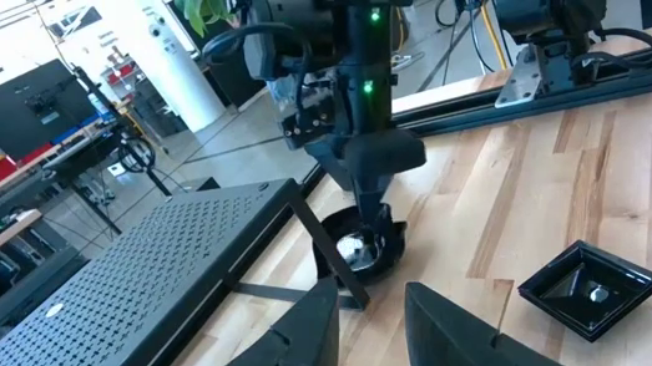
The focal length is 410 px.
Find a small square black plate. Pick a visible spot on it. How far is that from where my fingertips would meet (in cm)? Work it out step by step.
Where the fingertips would meet: at (375, 298), depth ≈ 11.0 cm
Small square black plate: at (590, 286), depth ≈ 28.1 cm
Ahead = object depth - fingertip depth = 28.1 - 11.0 = 17.1 cm
Right of the fingertips ≈ 16.7 cm
Down from the fingertips ≈ 2.3 cm
Straight-line distance = √(ahead² + right² + down²) = √(17.1² + 16.7² + 2.3²) = 24.0 cm
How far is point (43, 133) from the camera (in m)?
2.711
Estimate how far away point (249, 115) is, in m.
5.225
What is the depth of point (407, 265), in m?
0.414
